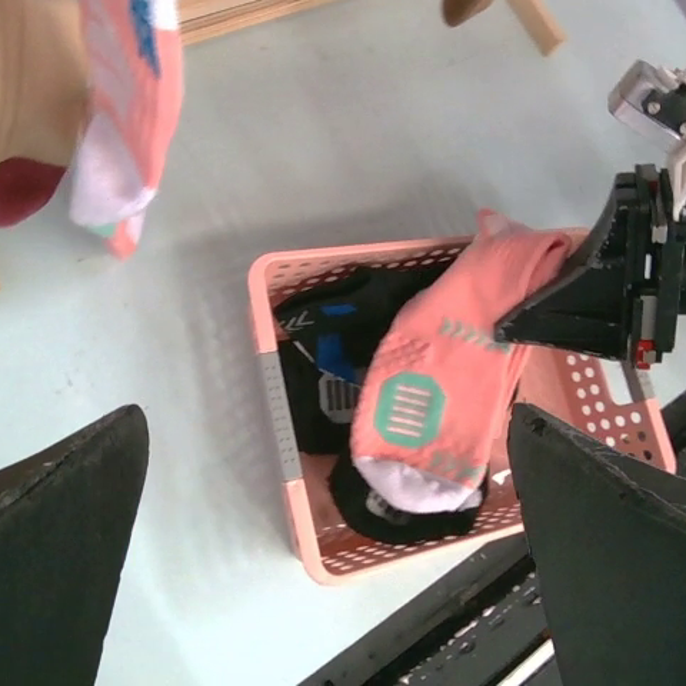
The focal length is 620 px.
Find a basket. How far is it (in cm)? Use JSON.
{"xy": [563, 385], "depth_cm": 53.8}
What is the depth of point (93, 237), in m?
0.45
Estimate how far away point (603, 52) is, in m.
0.69
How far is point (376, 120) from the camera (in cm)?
56.0
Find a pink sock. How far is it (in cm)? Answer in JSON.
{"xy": [442, 379], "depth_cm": 40.7}
